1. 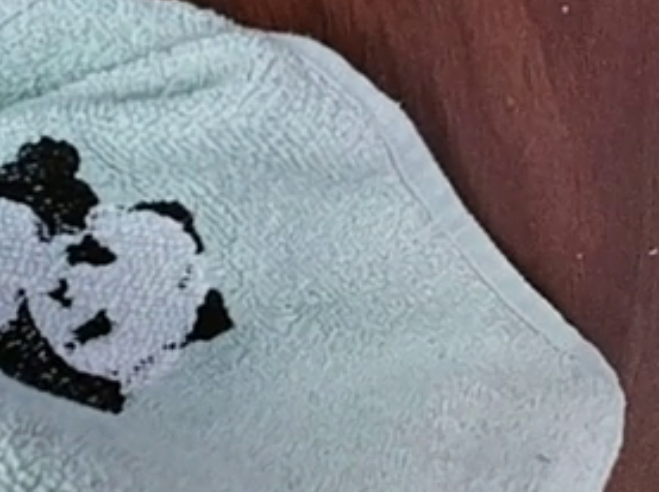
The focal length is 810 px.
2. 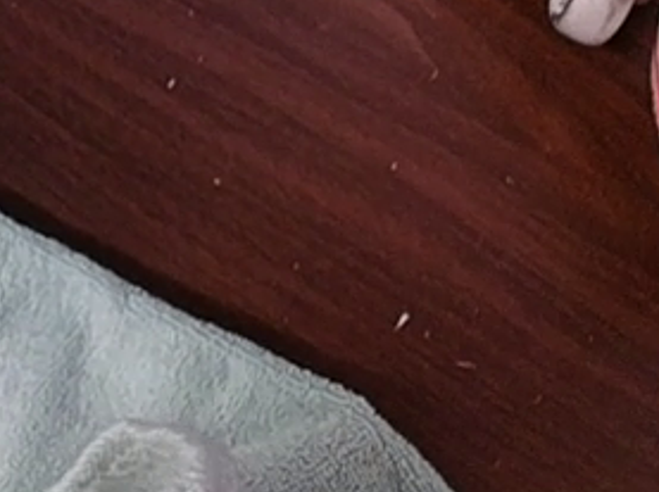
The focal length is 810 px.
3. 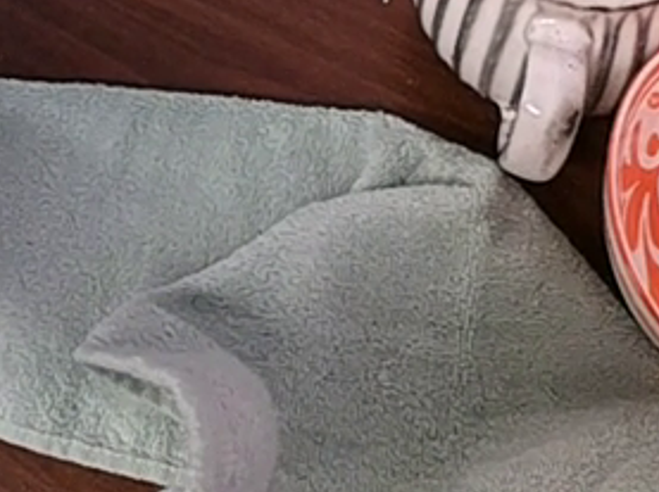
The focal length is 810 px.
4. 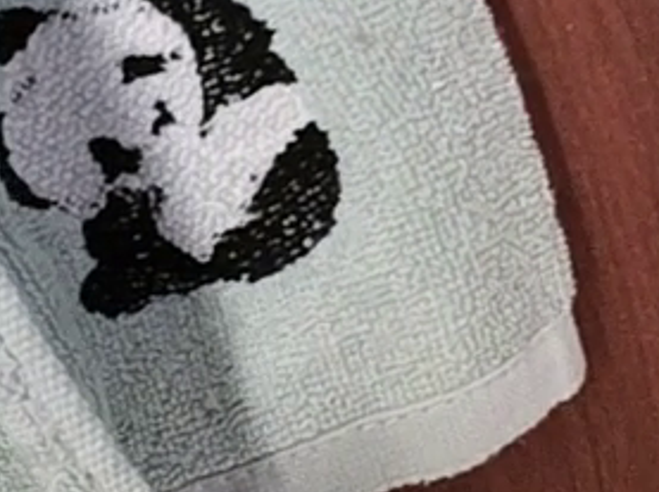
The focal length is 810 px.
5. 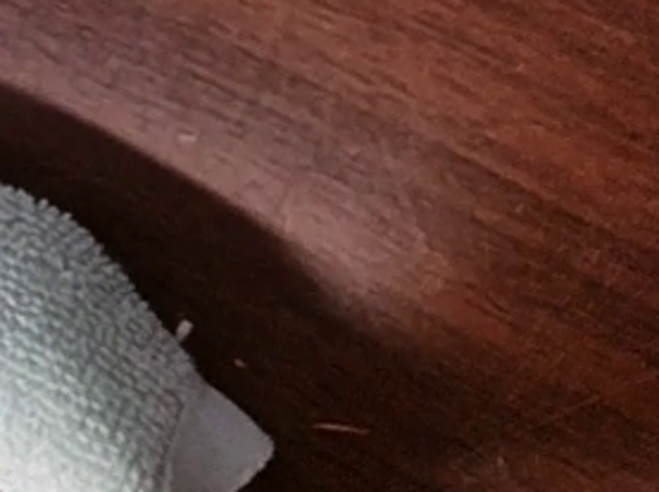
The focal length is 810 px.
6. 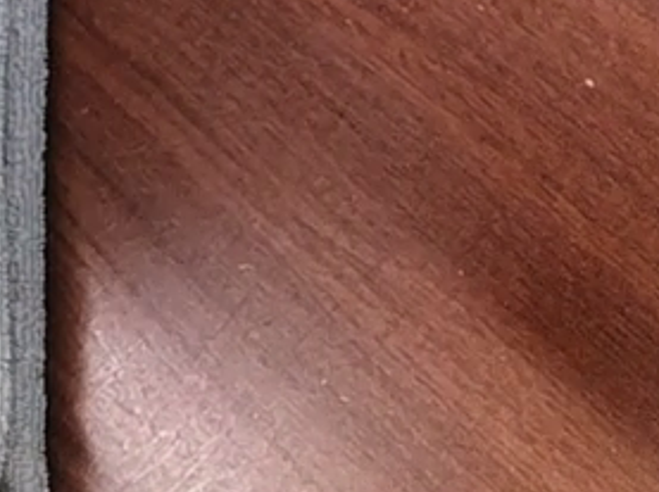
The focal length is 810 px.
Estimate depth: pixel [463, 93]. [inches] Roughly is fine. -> 6
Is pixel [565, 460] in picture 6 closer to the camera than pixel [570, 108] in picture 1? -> Yes
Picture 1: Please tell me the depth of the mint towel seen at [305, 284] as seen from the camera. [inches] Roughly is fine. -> 6
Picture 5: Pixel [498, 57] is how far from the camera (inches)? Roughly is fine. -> 3
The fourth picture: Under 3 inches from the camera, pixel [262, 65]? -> No
